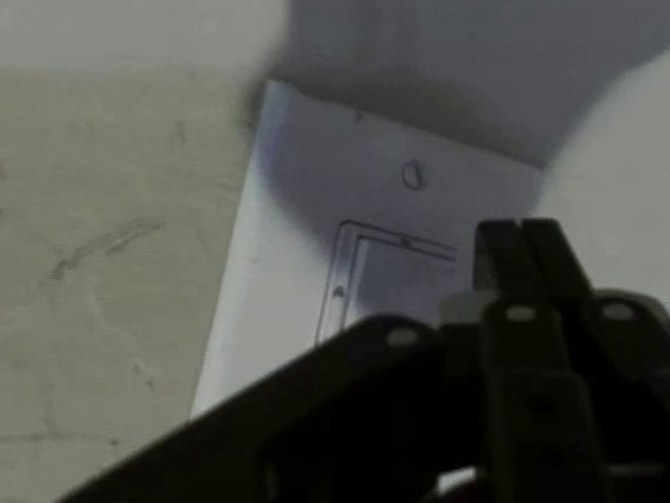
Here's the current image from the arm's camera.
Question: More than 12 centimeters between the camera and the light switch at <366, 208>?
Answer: yes

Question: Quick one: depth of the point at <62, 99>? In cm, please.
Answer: 18.3 centimeters

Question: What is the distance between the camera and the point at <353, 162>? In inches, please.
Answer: 8.3 inches

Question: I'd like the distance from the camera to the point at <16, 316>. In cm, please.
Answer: 17.9 centimeters

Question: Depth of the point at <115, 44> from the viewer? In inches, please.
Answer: 7.4 inches

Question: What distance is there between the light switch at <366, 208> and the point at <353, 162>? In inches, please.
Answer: 0.5 inches

